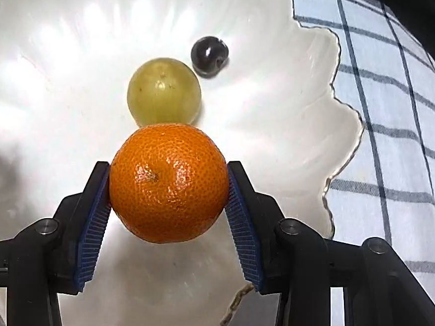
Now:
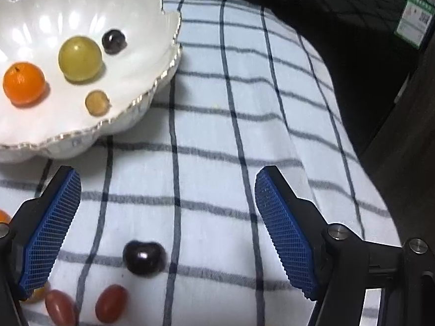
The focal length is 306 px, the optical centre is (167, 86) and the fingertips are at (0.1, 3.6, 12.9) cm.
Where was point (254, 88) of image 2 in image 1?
[401, 147]
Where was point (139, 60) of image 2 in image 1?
[256, 96]
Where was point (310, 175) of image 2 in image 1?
out of view
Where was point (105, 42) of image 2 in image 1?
[198, 59]
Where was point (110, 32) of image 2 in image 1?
[205, 43]
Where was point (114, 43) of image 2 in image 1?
[213, 61]
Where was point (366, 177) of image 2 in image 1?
out of view
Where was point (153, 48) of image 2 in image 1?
[279, 79]
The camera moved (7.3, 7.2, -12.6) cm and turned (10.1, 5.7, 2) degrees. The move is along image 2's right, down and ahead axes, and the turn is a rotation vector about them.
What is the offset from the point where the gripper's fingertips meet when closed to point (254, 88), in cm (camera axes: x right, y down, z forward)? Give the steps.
Same point in image 1: (401, 147)
Lens distortion: too large to triangulate
Depth by eye ~ 31.6 cm
Right of the camera ~ 9.3 cm
Down from the camera ~ 0.2 cm
Offset = (right, down, depth) - fingertips = (9.3, 0.2, 31.6) - (0.1, 3.6, 12.9) = (9.2, -3.4, 18.7) cm
Would the fingertips close on that exact spot? no
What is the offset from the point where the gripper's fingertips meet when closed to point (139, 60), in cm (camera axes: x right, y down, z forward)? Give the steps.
Same point in image 1: (256, 96)
Lens distortion: small
With the camera's turn undone = (256, 96) rotated by (-10.1, -5.7, -2) degrees = (226, 147)
Shift in x = 226 - 139 = 87 px
Pixels from centre = 226 - 167 = 59 px
Depth = (focal length * move right - pixels from centre * move ahead) / shift = (306 * 7.3 - 59 * (-12.6)) / 87 = (2233.8 - (-743.4)) / 87 = 2977.2 / 87 = 34.2 cm
Right of the camera = (x - centre x) * depth / focal length = (139 - 167) * 34.2 / 306 = -3.1 cm
Down from the camera = (y - centre y) * depth / focal length = (60 - 86) * 34.2 / 306 = -2.9 cm
Offset = (right, down, depth) - fingertips = (-3.1, -2.9, 34.2) - (0.1, 3.6, 12.9) = (-3.2, -6.5, 21.3) cm
Would the fingertips close on that exact spot? no
